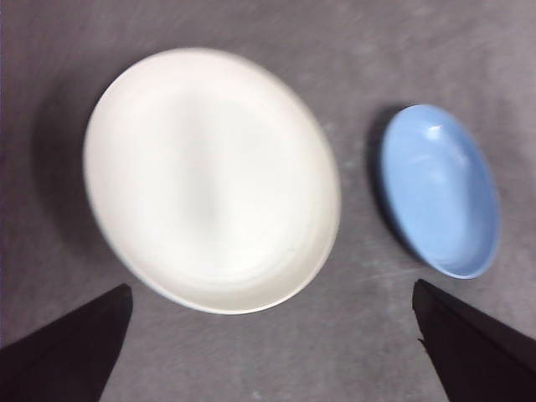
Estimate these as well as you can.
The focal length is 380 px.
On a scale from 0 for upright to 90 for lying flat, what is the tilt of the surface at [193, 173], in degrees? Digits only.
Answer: 89
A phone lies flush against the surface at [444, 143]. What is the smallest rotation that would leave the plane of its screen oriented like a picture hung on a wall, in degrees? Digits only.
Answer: 63
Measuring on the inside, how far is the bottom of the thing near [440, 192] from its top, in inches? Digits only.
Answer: 1
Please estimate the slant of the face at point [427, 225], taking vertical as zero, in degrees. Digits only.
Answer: 88
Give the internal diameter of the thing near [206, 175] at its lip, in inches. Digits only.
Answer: 7
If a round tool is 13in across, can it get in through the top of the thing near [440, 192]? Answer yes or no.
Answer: No.
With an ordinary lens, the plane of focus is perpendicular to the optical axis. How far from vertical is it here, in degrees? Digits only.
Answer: 55
